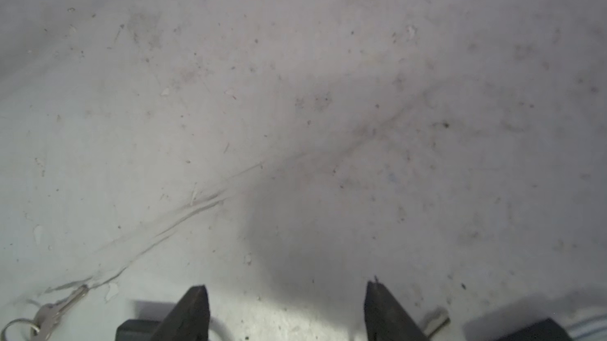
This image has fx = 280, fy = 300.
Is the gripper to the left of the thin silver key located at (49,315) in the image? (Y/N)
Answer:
N.
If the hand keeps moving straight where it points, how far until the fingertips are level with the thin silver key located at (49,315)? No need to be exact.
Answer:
3 cm more.
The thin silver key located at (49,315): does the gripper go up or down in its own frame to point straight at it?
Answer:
You'd move down.
